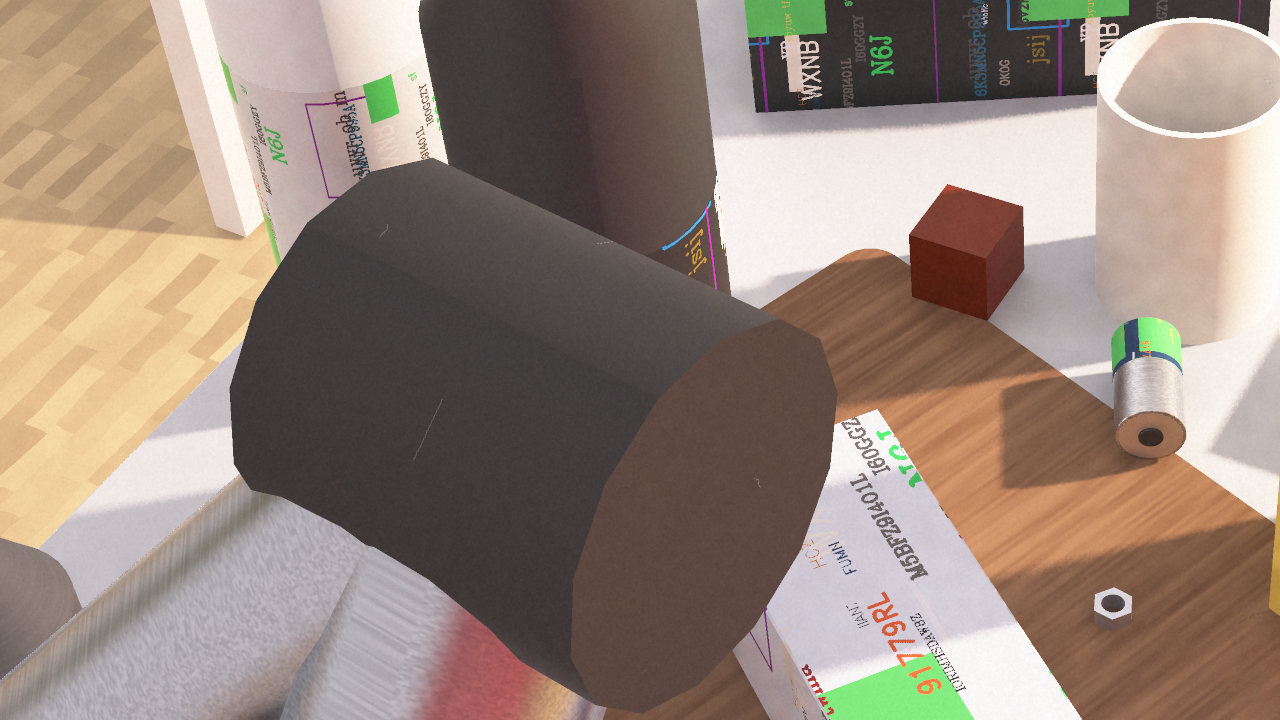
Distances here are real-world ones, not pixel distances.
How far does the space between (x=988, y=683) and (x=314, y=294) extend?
30.6cm

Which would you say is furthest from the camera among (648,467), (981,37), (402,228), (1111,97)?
(981,37)

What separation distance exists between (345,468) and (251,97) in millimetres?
378

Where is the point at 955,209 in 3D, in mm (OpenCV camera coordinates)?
(124, -59, 1051)

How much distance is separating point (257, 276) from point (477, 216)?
150.8cm

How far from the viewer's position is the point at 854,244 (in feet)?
3.590

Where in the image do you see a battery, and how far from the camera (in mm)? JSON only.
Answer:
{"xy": [1148, 388], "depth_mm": 979}

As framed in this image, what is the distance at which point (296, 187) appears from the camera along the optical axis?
988mm

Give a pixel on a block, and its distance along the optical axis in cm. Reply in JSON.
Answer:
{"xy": [967, 251], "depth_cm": 103.3}

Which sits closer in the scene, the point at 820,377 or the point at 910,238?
the point at 820,377

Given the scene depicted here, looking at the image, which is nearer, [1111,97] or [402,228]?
[402,228]

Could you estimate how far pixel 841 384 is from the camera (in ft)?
3.396

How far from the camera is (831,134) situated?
1.146 meters

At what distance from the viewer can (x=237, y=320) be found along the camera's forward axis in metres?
2.078

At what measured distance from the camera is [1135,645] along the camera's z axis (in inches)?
36.52

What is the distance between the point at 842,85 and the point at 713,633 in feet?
1.792

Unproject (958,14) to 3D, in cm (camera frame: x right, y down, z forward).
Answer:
(13.4, -14.5, 111.9)

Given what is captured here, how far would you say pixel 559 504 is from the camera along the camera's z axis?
0.579 meters

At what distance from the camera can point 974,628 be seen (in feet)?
2.797
